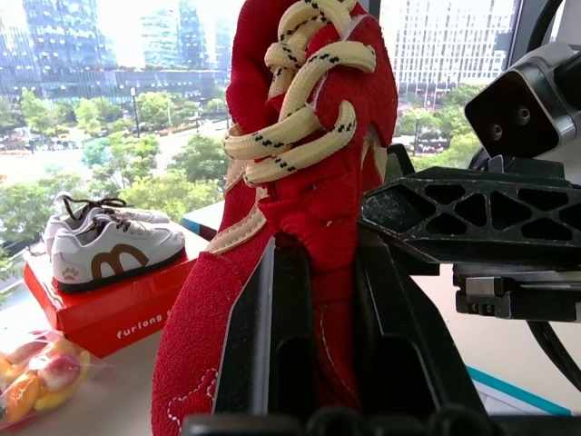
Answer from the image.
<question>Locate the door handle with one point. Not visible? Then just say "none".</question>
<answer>none</answer>
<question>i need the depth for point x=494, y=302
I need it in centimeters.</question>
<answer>13.4 centimetres</answer>
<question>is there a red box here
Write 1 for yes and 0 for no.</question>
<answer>1</answer>
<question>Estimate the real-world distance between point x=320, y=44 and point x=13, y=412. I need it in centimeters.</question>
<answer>36.5 centimetres</answer>
